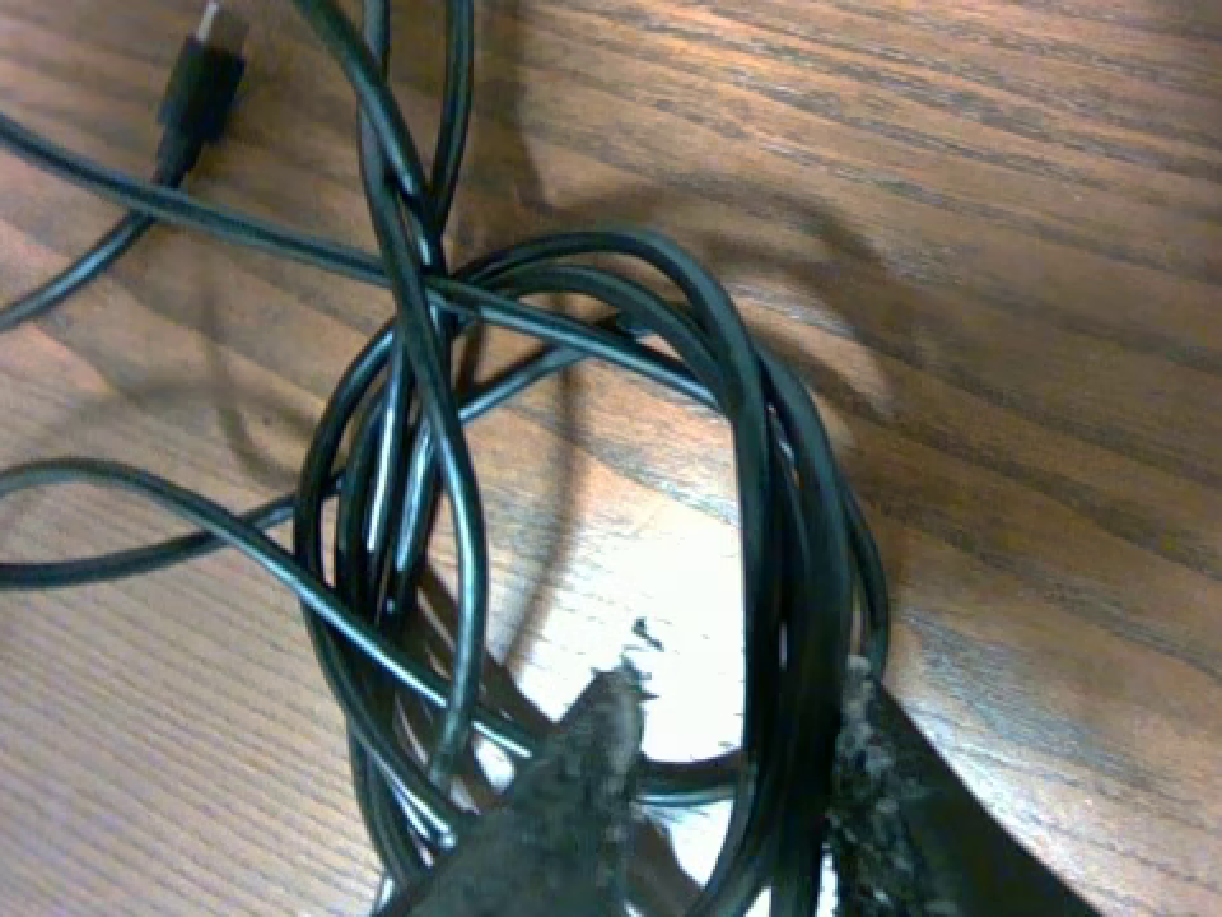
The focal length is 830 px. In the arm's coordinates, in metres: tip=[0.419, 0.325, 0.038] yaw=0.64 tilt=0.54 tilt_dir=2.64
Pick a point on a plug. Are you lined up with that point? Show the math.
Plug: at (204, 92)
Where the gripper would land: (716, 748)
Error right in the picture ~ -0.110 m
Error up in the picture ~ 0.109 m
Picture right, in the arm's axes = (cos(yaw), sin(yaw)) = (cos(0.64), sin(0.64)) = (0.802, 0.597)
Picture up, in the arm's axes = (-sin(yaw), cos(yaw)) = (-0.597, 0.802)
Move = error right * picture right + error up * picture up = -0.110 * (0.802, 0.597) + 0.109 * (-0.597, 0.802) = (-0.153, 0.022) m
Target = tip + move = (0.419, 0.325) + (-0.153, 0.022) = (0.266, 0.347) m
Distance to move = sqrt((-0.153)**2 + 0.022**2) = 0.155 m
Lined up (within 0.02 m)? 0.155 >= 0.02, so no
